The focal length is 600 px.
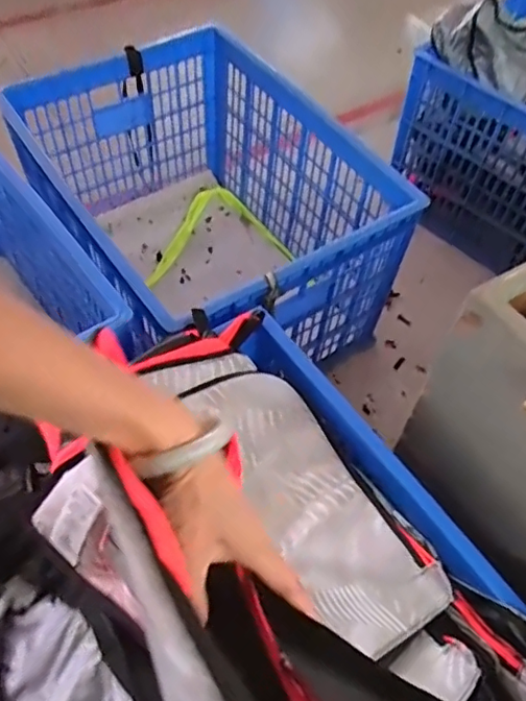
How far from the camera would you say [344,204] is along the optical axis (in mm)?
1434

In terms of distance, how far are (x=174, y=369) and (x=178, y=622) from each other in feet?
2.301

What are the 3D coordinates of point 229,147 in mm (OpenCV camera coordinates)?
(-98, -584, 1744)

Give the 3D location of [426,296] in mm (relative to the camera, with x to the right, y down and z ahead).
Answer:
(453, -149, 1677)

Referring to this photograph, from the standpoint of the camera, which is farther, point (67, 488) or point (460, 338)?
point (460, 338)

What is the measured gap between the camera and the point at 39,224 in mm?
1272

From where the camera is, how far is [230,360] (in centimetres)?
97.4

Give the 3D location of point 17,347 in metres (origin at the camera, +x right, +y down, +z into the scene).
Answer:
(-0.125, -0.001, 0.306)

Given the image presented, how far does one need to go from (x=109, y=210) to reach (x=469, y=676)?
147.0 centimetres

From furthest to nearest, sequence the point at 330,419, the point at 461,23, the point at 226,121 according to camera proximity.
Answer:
the point at 226,121, the point at 461,23, the point at 330,419

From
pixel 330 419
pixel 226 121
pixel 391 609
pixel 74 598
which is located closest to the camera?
pixel 74 598

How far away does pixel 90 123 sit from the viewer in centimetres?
150.8

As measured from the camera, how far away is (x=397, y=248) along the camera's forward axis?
1.311 meters

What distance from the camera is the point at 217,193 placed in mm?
1837

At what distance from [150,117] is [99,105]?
0.162 metres

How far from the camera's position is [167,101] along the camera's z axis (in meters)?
1.602

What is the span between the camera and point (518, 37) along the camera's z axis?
1.531 meters

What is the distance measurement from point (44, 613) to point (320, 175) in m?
1.191

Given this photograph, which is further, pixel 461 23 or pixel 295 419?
pixel 461 23

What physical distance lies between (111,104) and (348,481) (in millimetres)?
1134

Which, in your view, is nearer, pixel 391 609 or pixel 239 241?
pixel 391 609

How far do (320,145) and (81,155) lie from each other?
61.3cm

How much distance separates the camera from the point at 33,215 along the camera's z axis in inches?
49.36
